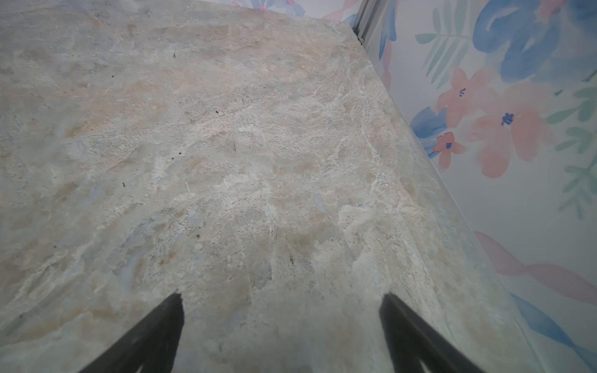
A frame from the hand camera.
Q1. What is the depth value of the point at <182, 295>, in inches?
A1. 5.8in.

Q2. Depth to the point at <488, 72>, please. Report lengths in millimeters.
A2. 250mm.

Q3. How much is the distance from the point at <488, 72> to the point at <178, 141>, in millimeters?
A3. 361mm.

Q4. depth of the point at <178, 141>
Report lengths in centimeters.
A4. 20.8cm.

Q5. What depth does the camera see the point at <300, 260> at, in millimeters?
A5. 172mm.

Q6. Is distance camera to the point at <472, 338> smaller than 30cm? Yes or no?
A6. Yes.

